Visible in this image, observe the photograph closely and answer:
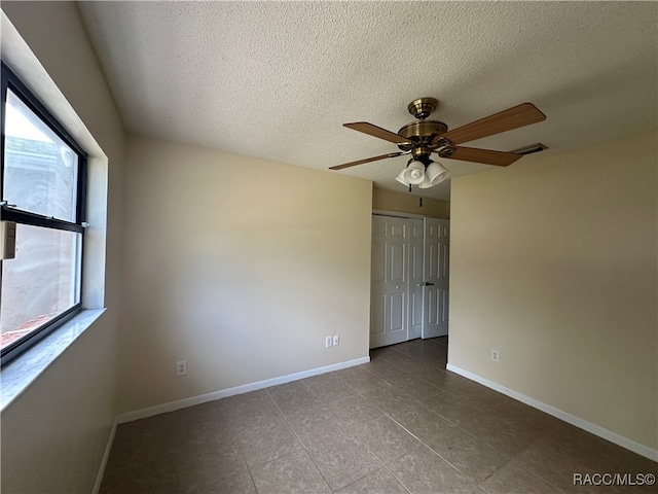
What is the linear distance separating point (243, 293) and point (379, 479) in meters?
1.76

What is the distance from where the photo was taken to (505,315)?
2.70 metres

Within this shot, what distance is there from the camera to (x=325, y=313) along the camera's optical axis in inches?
121

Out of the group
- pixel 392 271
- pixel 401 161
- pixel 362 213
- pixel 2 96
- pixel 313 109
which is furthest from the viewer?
pixel 392 271

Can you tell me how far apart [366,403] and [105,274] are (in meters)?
2.25

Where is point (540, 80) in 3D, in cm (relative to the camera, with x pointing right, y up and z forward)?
(110, 86, 140)

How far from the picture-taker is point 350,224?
3.22 meters

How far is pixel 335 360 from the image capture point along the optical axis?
10.3ft

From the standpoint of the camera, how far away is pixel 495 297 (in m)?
2.79

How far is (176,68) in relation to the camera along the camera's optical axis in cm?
138

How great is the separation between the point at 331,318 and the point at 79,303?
7.21 feet

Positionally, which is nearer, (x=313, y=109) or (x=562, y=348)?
(x=313, y=109)

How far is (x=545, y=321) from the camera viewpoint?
94.7 inches

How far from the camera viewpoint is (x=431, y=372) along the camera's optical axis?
10.2ft

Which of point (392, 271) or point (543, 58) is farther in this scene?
point (392, 271)

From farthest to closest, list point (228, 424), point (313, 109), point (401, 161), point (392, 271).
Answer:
1. point (392, 271)
2. point (401, 161)
3. point (228, 424)
4. point (313, 109)

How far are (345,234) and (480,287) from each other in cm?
158

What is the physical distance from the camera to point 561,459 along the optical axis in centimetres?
182

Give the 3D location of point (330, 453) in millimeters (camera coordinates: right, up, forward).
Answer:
(11, -1405, 1838)

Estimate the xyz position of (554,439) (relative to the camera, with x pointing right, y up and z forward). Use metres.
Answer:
(1.69, -1.44, 2.01)

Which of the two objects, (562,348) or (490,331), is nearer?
(562,348)

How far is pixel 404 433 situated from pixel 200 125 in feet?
9.05

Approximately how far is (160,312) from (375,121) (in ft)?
7.41
